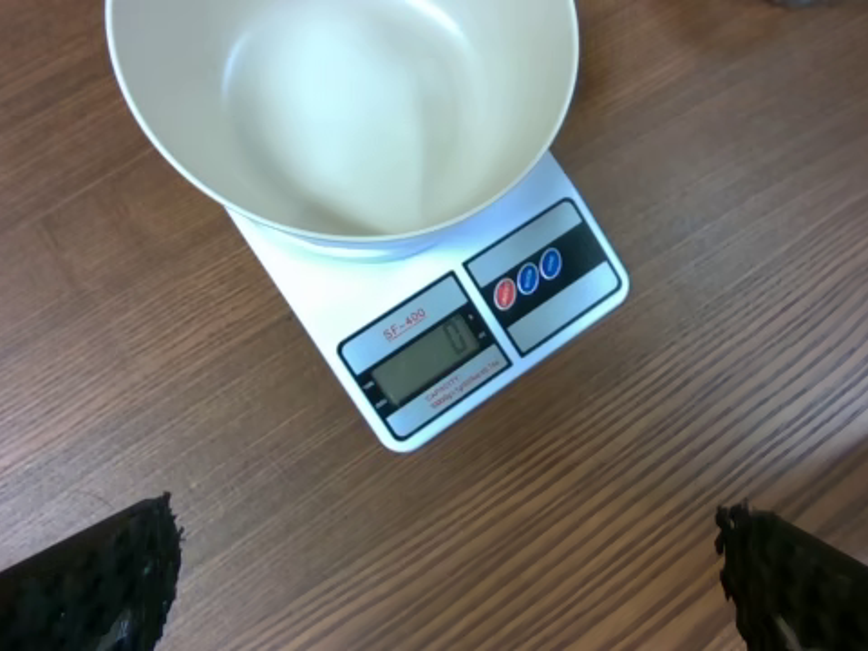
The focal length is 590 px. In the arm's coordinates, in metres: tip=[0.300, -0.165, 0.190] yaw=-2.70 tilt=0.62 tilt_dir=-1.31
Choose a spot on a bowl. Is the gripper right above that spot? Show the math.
Bowl: at (339, 109)
Spot straight below the gripper: (410, 455)
Error right in the image ≈ -0.038 m
Error up in the image ≈ 0.158 m
Image right, in the arm's axes = (cos(yaw), sin(yaw)) = (cos(-2.70), sin(-2.70)) = (-0.904, -0.427)
Image up, in the arm's axes = (-sin(yaw), cos(yaw)) = (0.427, -0.904)
Move = error right × image right + error up × image up = -0.038 × (-0.904, -0.427) + 0.158 × (0.427, -0.904) = (0.102, -0.127) m
New position = tip + move = (0.300, -0.165) + (0.102, -0.127) = (0.402, -0.292) m
Length of the move = √(0.102² + (-0.127)²) = 0.163 m
Lined up (within 0.02 m)? 0.163 ≥ 0.02, so no
